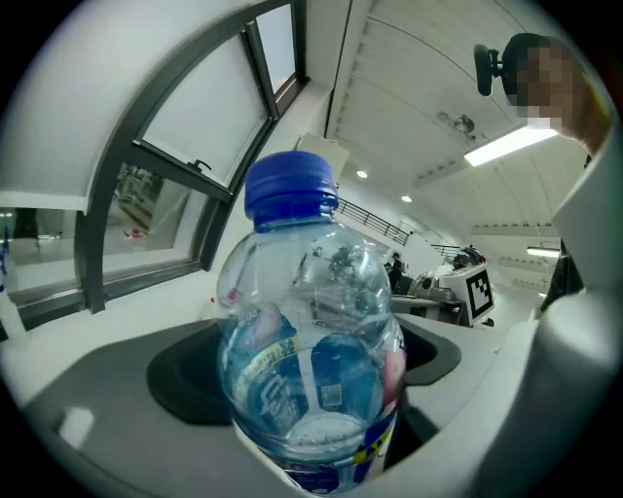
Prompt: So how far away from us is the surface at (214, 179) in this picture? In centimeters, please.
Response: Roughly 85.3 centimeters.

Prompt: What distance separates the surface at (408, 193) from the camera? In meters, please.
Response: Around 2.833 meters.

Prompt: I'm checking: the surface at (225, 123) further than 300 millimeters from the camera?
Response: Yes.

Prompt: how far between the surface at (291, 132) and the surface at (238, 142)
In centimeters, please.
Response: About 47.4 centimeters, straight-line.

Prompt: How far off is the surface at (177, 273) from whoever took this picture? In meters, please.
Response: Maybe 0.812 meters.

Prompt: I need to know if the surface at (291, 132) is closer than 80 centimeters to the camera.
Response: No.

